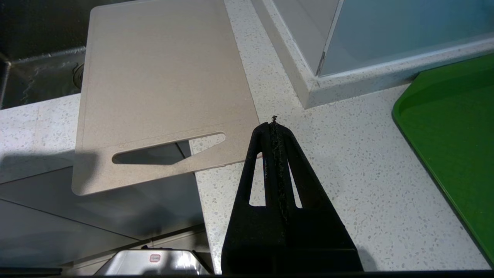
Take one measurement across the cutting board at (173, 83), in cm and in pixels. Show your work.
True span: about 24.2 cm
Opposite edges: (80, 103), (243, 69)
Apparent span = sqrt((243 - 80)^2 + (103 - 69)^2) = 167 px
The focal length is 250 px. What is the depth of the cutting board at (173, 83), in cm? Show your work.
Distance from the camera = focal length * true span / apparent span = 250 * 24.2 / 167 = 36.2 cm
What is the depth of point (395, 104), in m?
0.332
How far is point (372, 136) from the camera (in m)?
0.318
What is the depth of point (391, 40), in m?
0.291
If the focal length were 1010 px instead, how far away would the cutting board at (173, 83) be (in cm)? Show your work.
Distance from the camera = focal length * true span / apparent span = 1010 * 24.2 / 167 = 146.4 cm
